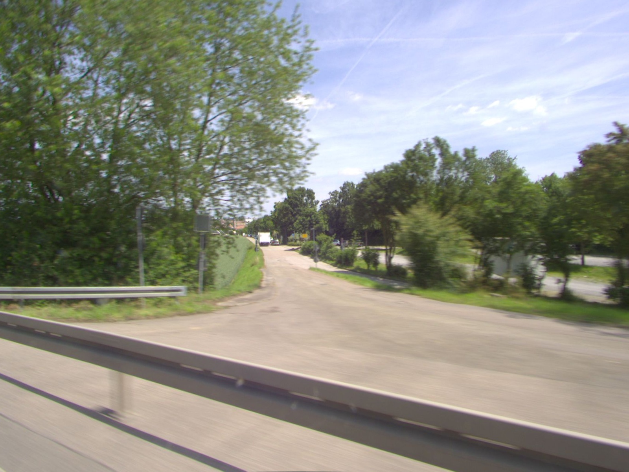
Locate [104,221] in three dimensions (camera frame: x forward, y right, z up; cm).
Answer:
(1255, -700, 47)

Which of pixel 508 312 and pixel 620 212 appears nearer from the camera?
pixel 508 312

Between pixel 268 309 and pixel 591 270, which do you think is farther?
pixel 591 270

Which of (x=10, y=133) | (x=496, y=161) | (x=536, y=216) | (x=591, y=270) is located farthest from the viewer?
(x=496, y=161)

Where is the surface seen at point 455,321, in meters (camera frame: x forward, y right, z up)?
(10.49, 3.77, -2.20)

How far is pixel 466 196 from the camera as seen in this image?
28410mm

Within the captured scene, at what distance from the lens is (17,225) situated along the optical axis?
448 inches

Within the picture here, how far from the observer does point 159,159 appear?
1289 cm

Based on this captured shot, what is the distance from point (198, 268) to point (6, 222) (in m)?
6.02

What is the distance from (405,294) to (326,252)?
36.4 metres

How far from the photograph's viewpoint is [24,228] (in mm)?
11903

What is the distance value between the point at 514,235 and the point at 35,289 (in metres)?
25.2

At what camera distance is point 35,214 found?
38.6ft

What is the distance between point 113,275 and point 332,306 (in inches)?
288

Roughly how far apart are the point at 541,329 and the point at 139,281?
11.9 meters

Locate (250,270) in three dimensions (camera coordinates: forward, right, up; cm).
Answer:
(4058, -684, -356)

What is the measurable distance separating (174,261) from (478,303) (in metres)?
11.0

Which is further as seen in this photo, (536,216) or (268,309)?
(536,216)

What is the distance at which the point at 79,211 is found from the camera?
1351 centimetres

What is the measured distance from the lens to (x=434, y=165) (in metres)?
29.3

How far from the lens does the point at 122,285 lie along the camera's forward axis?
12574mm

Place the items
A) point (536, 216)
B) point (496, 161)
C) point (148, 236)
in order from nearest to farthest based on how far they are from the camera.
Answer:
point (148, 236) < point (536, 216) < point (496, 161)

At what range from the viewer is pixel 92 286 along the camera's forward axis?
1062 centimetres
